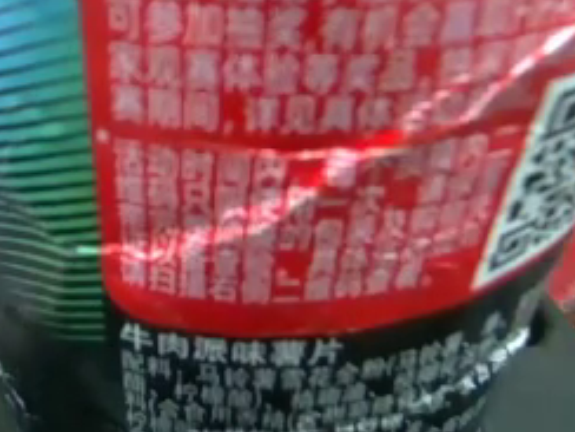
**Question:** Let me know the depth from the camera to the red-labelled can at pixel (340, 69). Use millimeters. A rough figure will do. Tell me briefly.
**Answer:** 48 mm from the camera.

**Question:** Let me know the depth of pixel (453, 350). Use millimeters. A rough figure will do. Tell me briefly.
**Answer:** 68 mm from the camera.

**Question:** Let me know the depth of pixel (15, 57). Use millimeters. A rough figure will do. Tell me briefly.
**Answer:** 48 mm from the camera.

